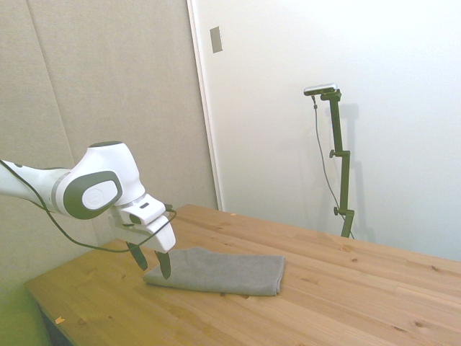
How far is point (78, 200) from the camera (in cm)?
51.3
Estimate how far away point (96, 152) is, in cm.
56.6
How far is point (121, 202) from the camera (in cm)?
60.5
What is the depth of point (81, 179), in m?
0.522
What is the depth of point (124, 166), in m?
0.593
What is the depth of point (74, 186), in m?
0.513
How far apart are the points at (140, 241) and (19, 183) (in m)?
0.265
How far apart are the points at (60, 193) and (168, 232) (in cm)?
22.2
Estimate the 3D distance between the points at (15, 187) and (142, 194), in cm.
22.9
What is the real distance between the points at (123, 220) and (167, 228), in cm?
9.6
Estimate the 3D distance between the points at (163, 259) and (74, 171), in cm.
27.8
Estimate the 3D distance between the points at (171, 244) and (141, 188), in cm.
13.9
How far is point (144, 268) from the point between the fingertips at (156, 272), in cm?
4.1
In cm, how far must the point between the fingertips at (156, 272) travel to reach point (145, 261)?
4.6
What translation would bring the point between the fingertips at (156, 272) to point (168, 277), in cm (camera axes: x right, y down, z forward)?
3.6, 0.0, -3.1
